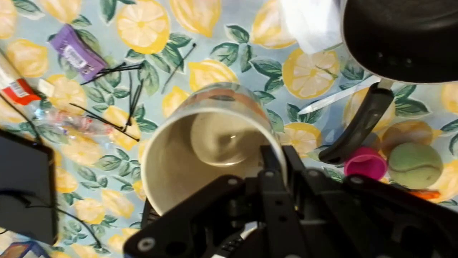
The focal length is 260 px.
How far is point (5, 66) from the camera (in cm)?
44.5
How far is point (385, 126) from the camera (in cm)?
38.8
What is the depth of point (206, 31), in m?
0.363
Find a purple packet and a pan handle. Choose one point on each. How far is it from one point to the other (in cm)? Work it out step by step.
Purple packet: pixel (83, 59), depth ~ 40.6 cm
Pan handle: pixel (334, 155), depth ~ 38.1 cm
Gap across the image ~ 40.6 cm
Depth gap = 40.6 - 38.1 = 2.5 cm
Straight-line distance = sqrt(gap across the image**2 + depth gap**2) = sqrt(40.6**2 + 2.5**2) = 40.7 cm
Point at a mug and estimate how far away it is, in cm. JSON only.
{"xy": [202, 147], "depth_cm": 23.0}
